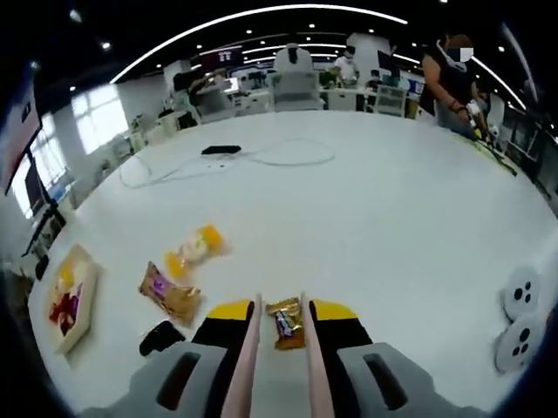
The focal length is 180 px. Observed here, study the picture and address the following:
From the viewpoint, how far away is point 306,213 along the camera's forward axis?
22.3 centimetres

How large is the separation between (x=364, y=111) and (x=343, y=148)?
8.477ft

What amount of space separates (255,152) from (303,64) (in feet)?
6.390

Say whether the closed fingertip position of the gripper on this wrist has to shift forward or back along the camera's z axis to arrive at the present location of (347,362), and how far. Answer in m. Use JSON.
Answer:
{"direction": "back", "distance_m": 0.082}

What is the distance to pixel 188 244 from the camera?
0.179m

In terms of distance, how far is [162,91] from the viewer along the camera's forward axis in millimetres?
3902

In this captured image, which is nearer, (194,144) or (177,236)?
(177,236)

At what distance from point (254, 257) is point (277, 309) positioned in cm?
6.4

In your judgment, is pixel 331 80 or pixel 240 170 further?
pixel 331 80

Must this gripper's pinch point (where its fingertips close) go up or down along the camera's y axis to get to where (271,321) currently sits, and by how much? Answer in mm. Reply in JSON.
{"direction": "down", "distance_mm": 32}

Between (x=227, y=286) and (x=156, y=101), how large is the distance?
20.973 feet

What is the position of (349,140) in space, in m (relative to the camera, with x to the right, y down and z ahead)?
(0.165, -0.186, 0.408)

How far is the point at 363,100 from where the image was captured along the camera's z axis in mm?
2121

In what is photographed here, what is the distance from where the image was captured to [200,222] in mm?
232

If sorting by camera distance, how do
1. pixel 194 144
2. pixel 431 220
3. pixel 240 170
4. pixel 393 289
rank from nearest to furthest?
1. pixel 393 289
2. pixel 431 220
3. pixel 240 170
4. pixel 194 144

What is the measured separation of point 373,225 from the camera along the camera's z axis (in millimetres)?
196

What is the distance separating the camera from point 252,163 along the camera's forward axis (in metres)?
0.349

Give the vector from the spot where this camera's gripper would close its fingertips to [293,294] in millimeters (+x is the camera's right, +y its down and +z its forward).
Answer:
(-2, 12, 20)

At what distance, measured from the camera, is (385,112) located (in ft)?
6.319

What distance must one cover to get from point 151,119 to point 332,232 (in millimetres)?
4040

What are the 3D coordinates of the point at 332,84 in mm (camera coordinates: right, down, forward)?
(773, -2018, 2232)

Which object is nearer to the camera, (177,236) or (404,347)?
(404,347)

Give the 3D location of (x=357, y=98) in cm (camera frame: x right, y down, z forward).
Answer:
(110.4, -171.5, 213.1)

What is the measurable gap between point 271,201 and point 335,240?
10.4cm

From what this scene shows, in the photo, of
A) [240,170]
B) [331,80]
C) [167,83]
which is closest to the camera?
[240,170]

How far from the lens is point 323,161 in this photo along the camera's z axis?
12.80 inches

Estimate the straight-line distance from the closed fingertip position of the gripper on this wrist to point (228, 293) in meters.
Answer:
0.067
